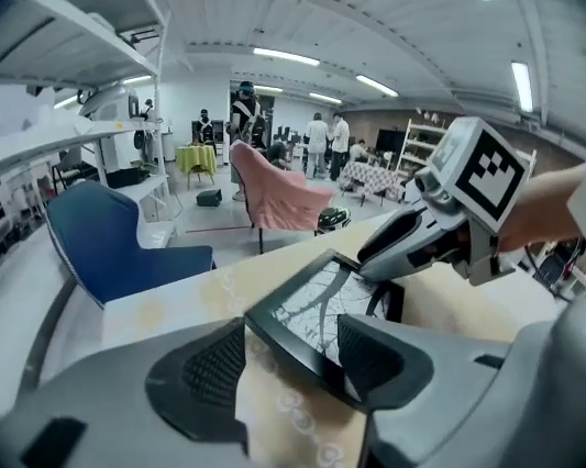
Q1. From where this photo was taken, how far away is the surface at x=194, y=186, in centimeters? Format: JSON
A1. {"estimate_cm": 241.6}

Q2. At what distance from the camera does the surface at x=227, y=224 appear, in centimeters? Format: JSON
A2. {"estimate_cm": 164.9}

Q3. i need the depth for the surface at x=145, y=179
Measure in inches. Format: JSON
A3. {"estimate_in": 37.2}

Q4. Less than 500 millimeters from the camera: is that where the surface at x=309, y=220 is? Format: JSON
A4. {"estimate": false}

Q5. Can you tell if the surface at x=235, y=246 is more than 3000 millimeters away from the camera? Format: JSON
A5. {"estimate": false}

